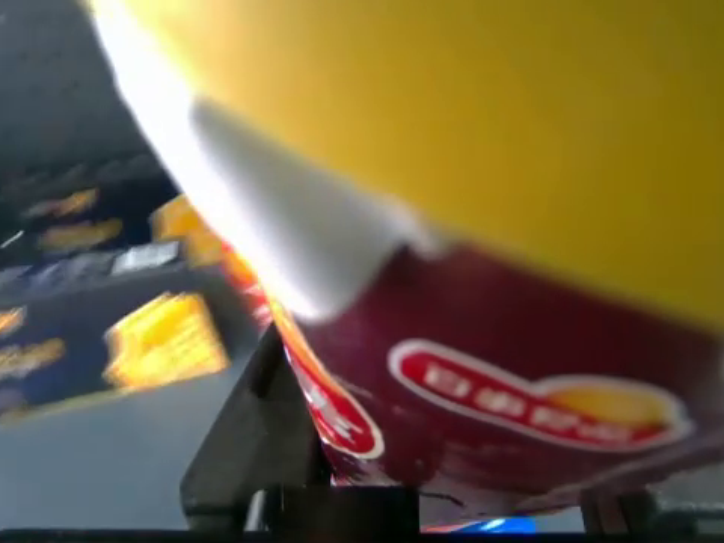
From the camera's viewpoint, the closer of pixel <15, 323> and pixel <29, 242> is pixel <15, 323>.
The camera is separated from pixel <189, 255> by 30.1 cm.
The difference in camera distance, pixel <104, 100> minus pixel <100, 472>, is 7.4 cm.
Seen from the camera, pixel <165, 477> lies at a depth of 30.1 cm.
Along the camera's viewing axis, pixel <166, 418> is 33.1 cm out.
